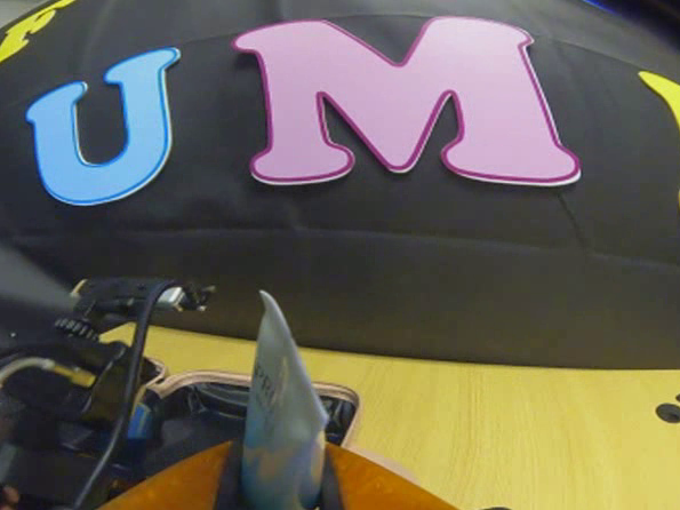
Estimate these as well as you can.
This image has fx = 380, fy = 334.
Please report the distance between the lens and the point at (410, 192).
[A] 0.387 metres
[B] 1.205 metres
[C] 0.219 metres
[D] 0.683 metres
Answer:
[A]
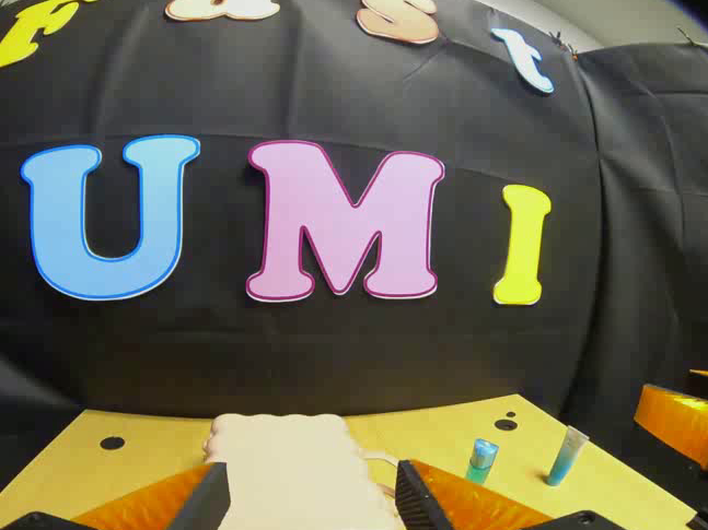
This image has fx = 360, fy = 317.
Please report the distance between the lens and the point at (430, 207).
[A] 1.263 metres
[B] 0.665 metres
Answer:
[B]
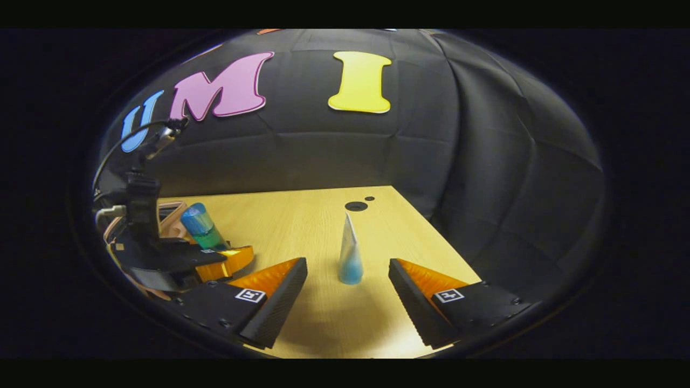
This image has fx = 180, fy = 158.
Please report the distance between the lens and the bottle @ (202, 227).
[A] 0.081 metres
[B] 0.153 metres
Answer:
[B]
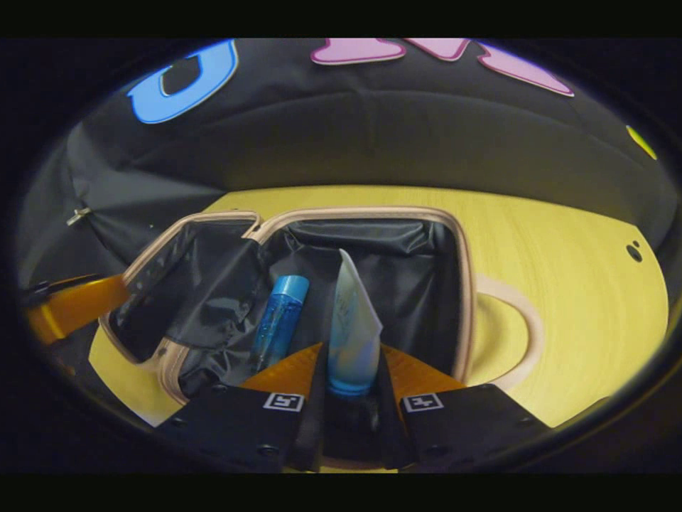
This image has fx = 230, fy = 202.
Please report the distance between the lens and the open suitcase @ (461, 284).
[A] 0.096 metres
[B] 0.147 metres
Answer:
[B]
